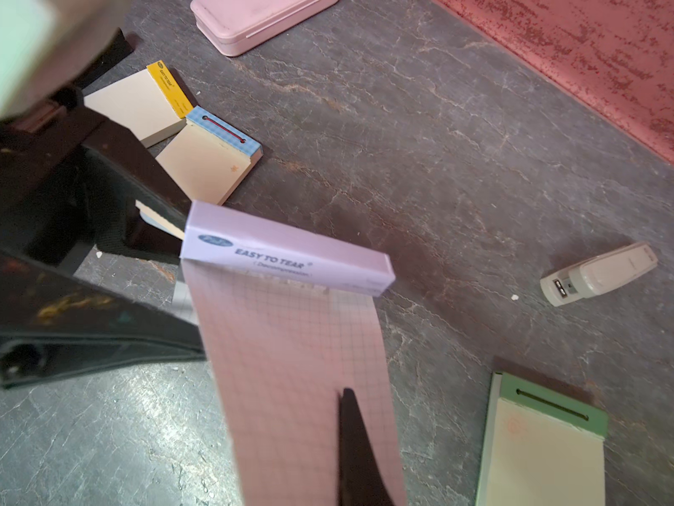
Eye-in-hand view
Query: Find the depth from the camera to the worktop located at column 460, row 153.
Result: 34.7 cm from the camera.
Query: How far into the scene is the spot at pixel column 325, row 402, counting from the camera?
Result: Looks like 8.4 cm.
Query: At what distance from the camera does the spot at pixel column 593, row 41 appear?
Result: The depth is 36.2 cm.
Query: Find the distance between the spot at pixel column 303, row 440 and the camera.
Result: That's 6.9 cm.
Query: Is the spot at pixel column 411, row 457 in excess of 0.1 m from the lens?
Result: yep
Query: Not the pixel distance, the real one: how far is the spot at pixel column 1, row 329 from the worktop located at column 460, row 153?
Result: About 38.6 cm apart.
